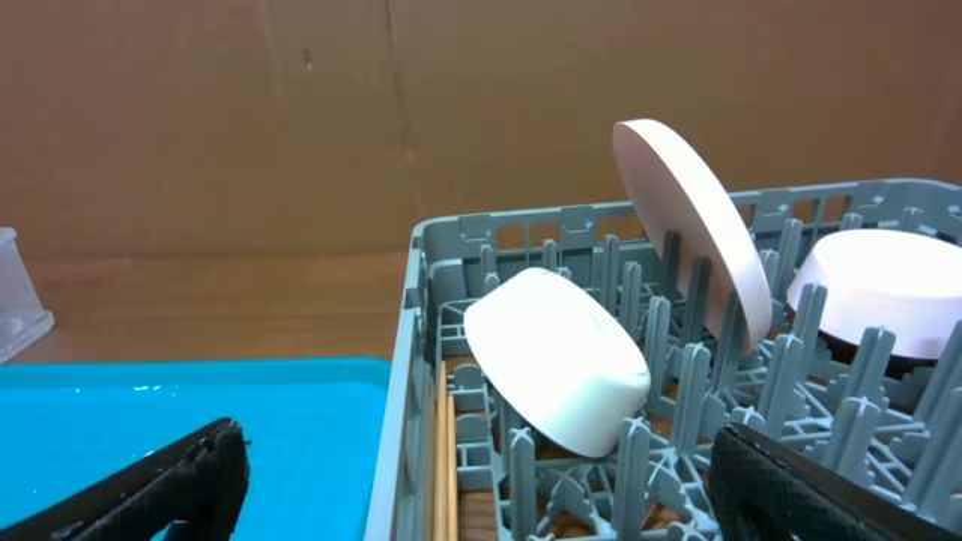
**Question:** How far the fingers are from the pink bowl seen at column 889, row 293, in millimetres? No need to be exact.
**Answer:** 343mm.

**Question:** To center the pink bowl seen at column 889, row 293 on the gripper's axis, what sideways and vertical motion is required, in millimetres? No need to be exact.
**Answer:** 264mm to the right, 73mm down.

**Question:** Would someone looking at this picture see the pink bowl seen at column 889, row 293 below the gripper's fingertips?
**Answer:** No.

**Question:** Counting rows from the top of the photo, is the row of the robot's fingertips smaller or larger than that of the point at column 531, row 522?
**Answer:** Smaller.

